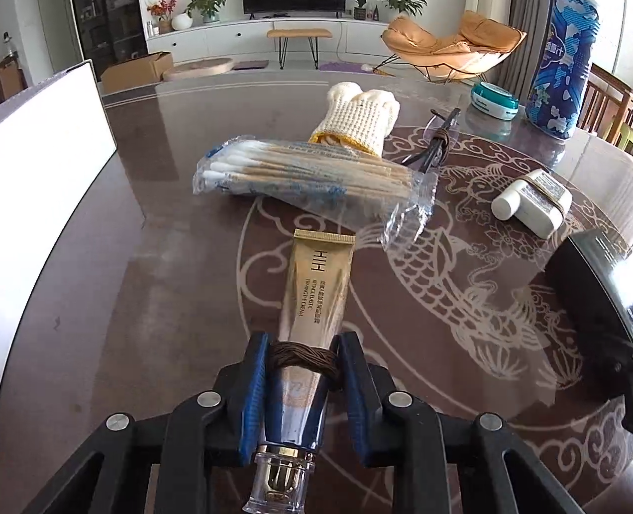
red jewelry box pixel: not found
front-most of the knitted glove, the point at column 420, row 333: the point at column 420, row 333
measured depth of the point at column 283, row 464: 76 mm
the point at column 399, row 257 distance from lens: 158 mm
